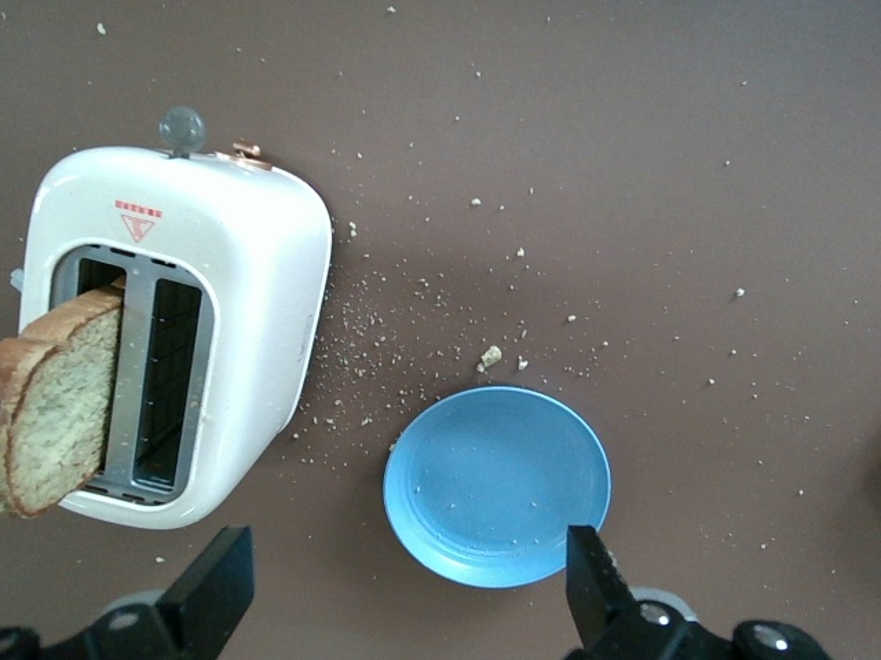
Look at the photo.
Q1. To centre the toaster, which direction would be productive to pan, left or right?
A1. left

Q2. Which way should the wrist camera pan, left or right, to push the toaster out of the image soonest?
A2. right

